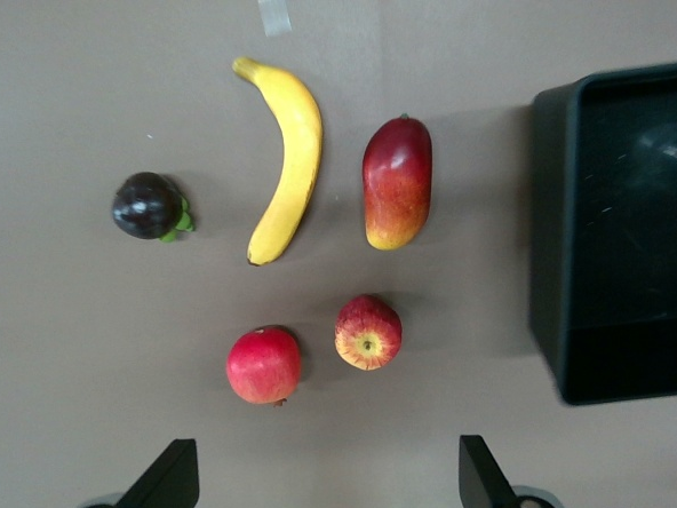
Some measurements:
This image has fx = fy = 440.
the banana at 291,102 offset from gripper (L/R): 4.9 centimeters to the left.
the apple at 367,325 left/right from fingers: 1.8 centimeters to the right.
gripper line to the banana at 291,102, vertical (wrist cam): 19.6 centimeters up.
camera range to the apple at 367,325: 42.9 centimeters.
